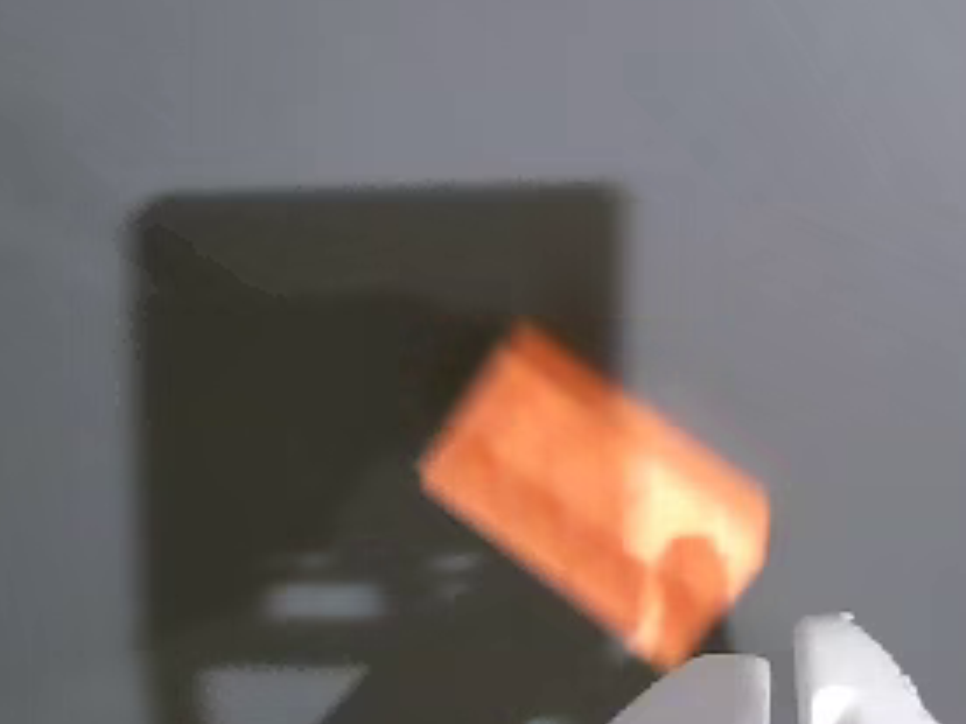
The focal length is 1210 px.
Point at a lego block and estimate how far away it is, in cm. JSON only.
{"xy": [600, 494], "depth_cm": 13.1}
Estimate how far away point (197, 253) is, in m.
0.137
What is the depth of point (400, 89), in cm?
13.3
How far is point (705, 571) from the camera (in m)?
0.131
